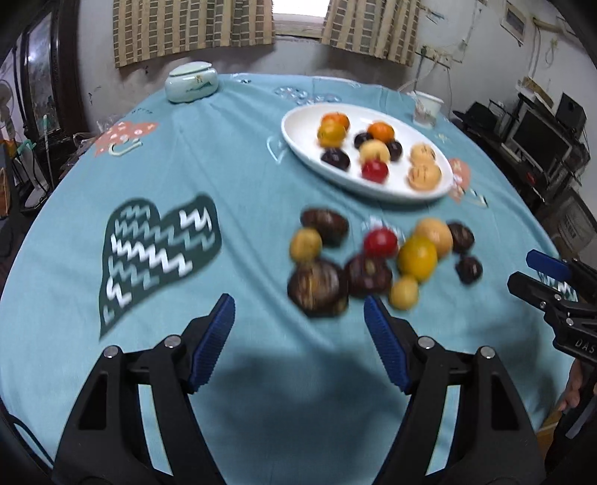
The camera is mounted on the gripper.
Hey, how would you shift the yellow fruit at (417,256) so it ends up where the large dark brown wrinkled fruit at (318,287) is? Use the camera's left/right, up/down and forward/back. left 0.085 m, down 0.018 m, back 0.017 m
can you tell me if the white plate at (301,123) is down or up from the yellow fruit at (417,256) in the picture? up
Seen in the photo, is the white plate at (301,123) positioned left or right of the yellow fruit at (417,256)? left
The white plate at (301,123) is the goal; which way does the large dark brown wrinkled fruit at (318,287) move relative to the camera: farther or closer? farther
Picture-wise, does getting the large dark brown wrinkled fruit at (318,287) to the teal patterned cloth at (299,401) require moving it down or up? down
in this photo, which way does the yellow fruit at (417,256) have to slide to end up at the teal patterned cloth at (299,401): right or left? left
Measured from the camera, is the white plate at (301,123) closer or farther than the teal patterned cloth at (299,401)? farther
